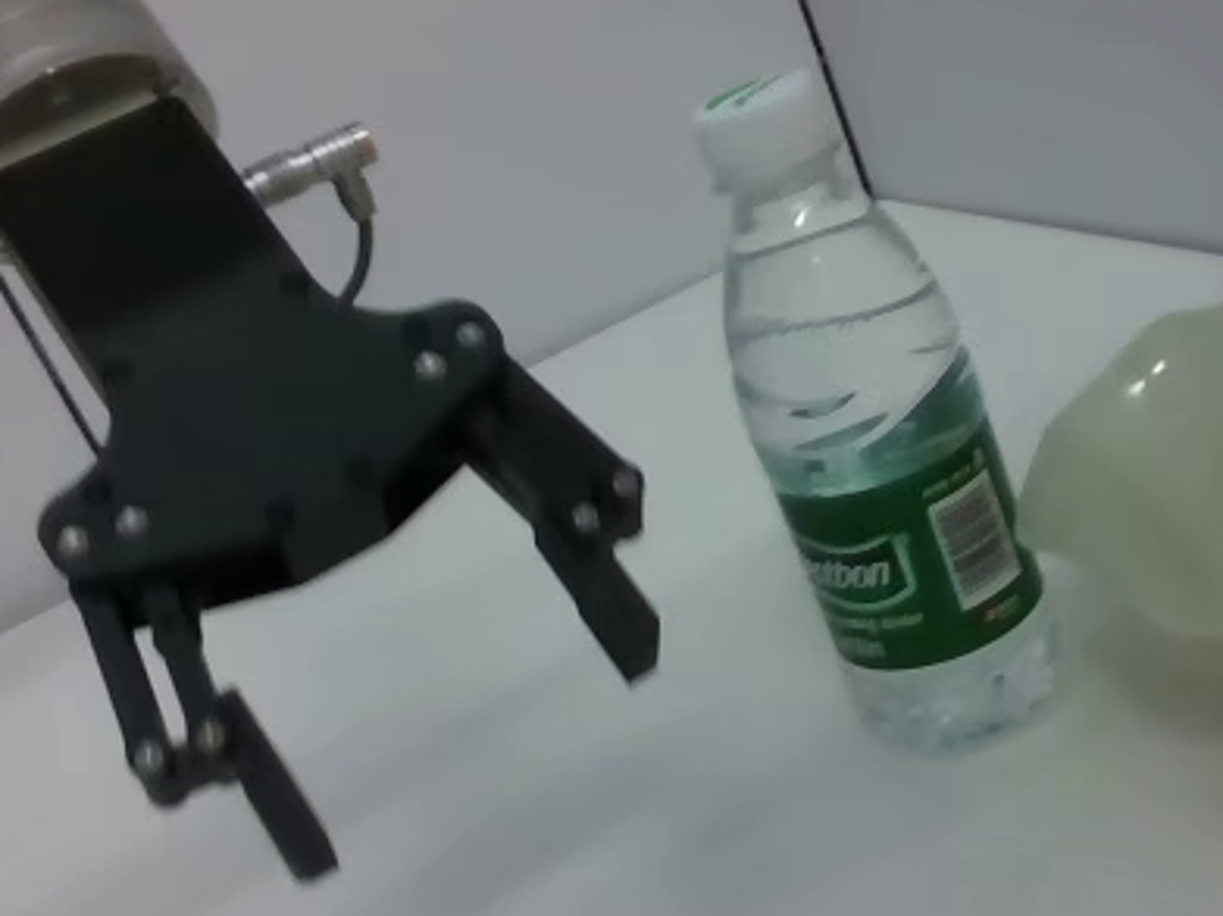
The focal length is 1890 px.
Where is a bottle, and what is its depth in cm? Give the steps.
Pixel: (877, 429)
Edges: (737, 88), (995, 732)
Size in the image = √((995 − 737)² + (732 − 88)²) = 694 px
Actual size ≈ 17.7 cm
Depth = focal length × actual size / size in the image = 1890 × 17.7 / 694 = 48.2 cm
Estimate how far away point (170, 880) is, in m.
0.59
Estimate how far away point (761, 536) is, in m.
0.66
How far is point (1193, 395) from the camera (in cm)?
54.6
